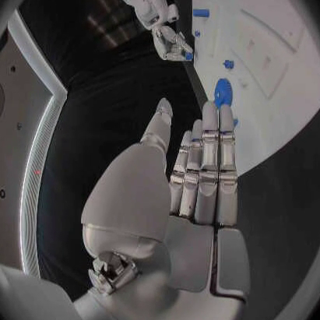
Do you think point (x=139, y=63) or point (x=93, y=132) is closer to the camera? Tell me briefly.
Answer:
The closer one is point (x=93, y=132).
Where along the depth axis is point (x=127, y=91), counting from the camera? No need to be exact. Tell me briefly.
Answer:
Point (x=127, y=91) sits about 126 cm away.
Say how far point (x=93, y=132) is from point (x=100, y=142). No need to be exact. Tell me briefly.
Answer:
Best guess: 16 cm.
